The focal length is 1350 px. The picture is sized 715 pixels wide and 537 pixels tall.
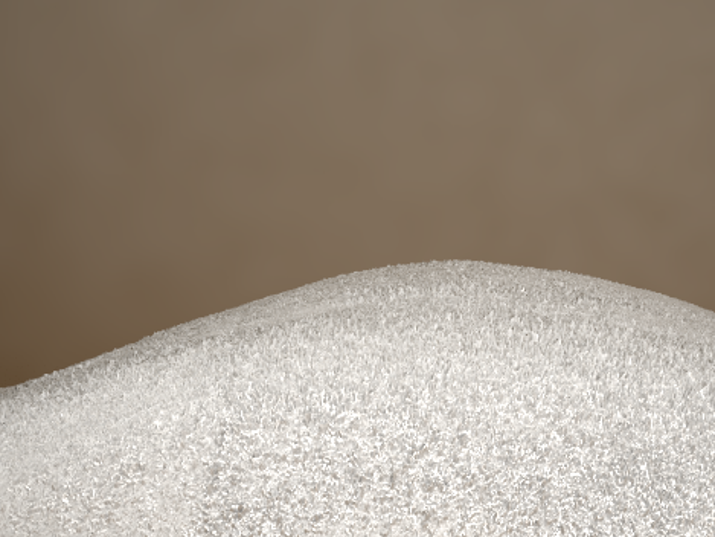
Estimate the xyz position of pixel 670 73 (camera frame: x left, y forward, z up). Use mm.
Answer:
(-712, 3032, 437)

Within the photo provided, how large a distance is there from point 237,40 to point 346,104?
30 cm

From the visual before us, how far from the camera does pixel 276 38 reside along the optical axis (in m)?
3.11

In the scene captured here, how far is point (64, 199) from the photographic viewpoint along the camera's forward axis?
125 inches

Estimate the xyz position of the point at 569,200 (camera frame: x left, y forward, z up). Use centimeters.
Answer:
(-48, 307, 15)

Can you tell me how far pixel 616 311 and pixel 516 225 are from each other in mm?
2526

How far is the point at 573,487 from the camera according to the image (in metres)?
0.37

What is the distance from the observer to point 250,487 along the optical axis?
383 millimetres

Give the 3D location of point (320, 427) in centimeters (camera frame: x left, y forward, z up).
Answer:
(1, 38, -4)

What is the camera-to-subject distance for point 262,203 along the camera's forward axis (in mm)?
3134

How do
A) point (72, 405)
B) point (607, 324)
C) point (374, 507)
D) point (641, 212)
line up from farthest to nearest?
point (641, 212) → point (607, 324) → point (72, 405) → point (374, 507)

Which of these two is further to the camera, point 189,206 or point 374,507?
point 189,206

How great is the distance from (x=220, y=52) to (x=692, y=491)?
2840 mm

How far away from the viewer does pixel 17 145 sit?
10.4 ft

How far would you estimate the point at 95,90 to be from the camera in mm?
3157

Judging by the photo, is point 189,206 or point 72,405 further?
point 189,206

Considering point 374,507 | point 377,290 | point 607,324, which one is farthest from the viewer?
point 377,290

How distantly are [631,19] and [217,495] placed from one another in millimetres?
2804

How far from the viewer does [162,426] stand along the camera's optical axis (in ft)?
1.31

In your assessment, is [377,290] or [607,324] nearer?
[607,324]

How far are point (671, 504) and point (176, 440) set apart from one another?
5.4 inches

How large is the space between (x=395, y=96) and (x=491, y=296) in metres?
2.57

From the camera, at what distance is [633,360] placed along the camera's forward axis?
1.36 feet
